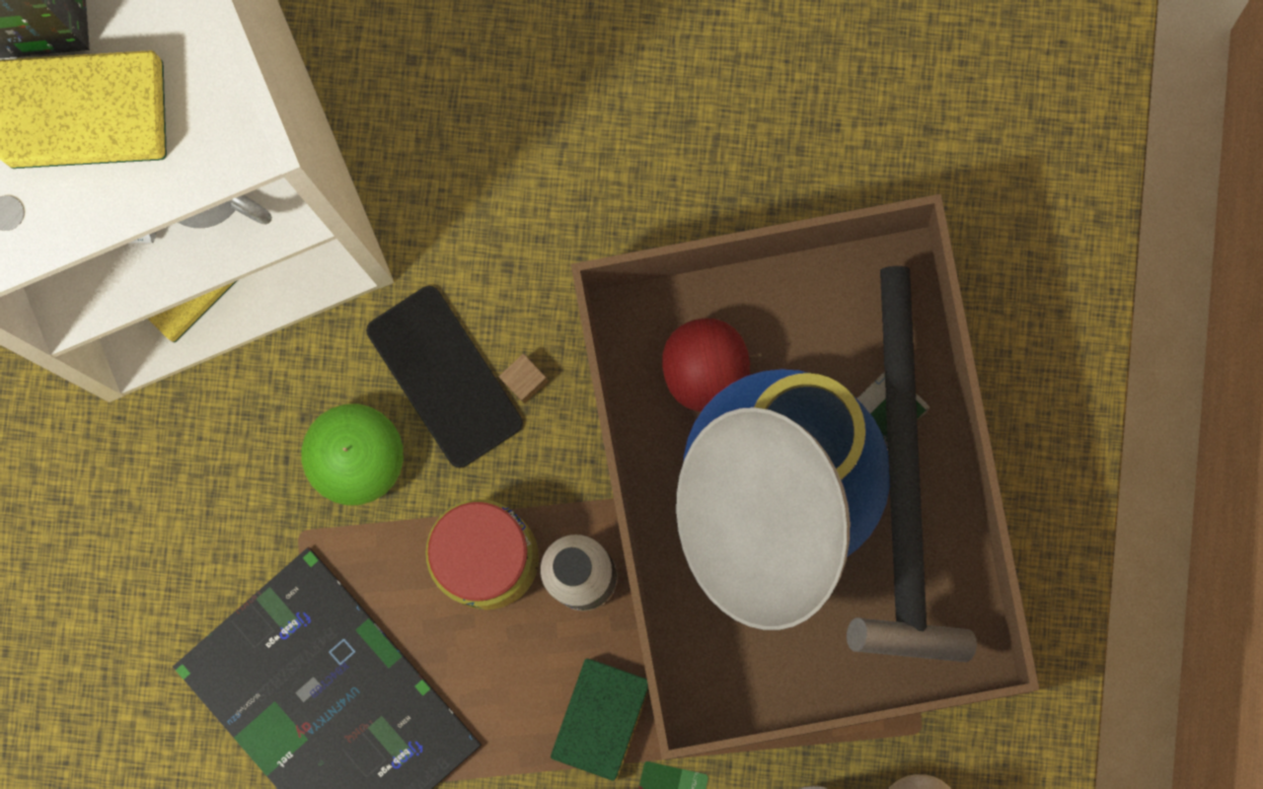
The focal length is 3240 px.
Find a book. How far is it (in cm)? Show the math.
Position in the image: (323, 690)
Opposite edges: (258, 765), (395, 646)
Apparent size = √((395 - 258)² + (765 - 646)²) = 181 px
Physical size ≈ 14.9 cm
Depth = focal length × physical size / apparent size = 3240 × 14.9 / 181 = 266.7 cm
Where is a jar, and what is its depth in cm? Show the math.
Position in the image: (482, 554)
Opposite edges: (435, 523), (529, 586)
Apparent size = √((529 - 435)² + (586 - 523)²) = 113 px
Physical size ≈ 9.2 cm
Depth = focal length × physical size / apparent size = 3240 × 9.2 / 113 = 263.8 cm
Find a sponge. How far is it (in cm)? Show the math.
Position in the image: (600, 719)
Opposite edges: (583, 769), (618, 670)
Apparent size = √((618 - 583)² + (769 - 670)²) = 105 px
Physical size ≈ 8.5 cm
Depth = focal length × physical size / apparent size = 3240 × 8.5 / 105 = 262.3 cm
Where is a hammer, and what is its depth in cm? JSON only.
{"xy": [905, 500], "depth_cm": 259.7}
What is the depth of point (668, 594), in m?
2.673
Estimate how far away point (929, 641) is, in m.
2.573
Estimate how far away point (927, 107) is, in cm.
271.1
